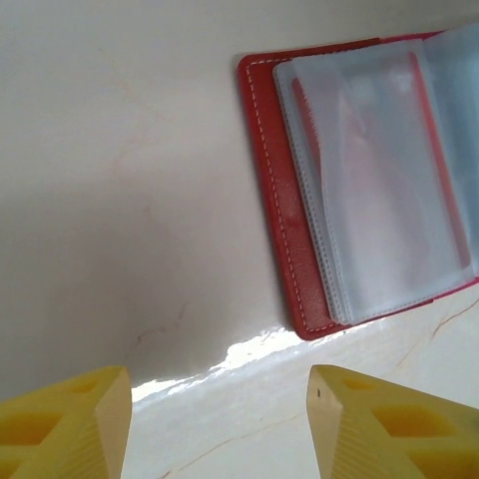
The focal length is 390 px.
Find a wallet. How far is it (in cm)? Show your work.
Position in the image: (393, 142)
Opposite edges: (383, 39), (423, 304)
Apparent size = √((423 - 383)² + (304 - 39)²) = 268 px
Real size ≈ 10.3 cm
Distance = focal length × real size / apparent size = 390 × 10.3 / 268 = 15.0 cm
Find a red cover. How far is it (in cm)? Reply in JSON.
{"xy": [313, 323], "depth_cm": 14.6}
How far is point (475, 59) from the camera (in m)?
0.148
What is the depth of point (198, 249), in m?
0.140
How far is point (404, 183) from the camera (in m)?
0.150
